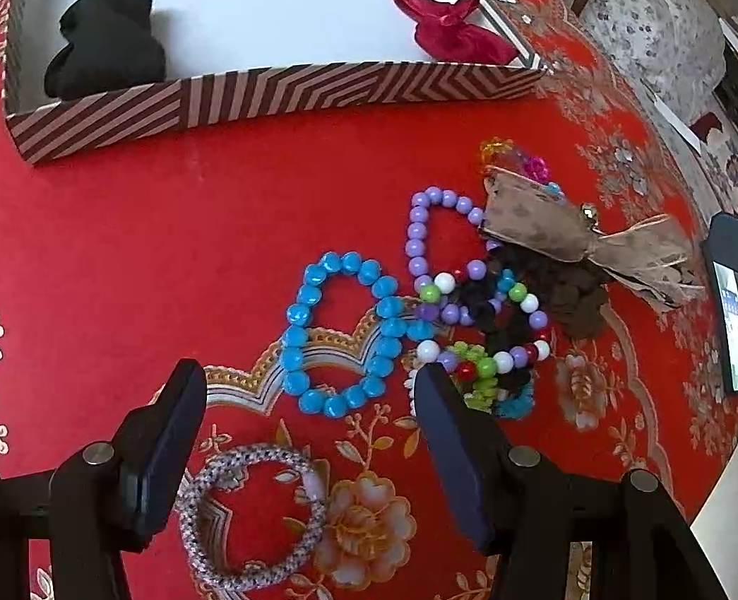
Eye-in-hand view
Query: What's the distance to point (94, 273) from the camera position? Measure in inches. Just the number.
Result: 5.9
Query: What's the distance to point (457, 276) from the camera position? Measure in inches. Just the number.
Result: 7.8
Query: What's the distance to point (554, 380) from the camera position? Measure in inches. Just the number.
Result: 8.7
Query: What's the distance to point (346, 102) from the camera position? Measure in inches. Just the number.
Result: 8.6
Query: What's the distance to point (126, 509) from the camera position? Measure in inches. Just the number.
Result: 2.5
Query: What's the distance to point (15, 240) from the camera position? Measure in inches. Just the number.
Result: 5.5
